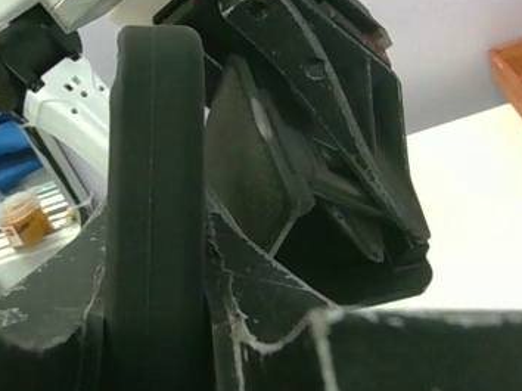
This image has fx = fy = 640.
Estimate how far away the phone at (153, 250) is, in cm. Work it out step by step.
Real size ≈ 1.4 cm
Edge pixels: (106, 250), (204, 250)
Size in the image = 204 - 106 = 98 px
Distance from the camera = focal length · real size / size in the image = 640 · 1.4 / 98 = 9.1 cm
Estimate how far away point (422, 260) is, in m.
0.262
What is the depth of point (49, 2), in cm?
22.4
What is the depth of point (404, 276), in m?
0.259
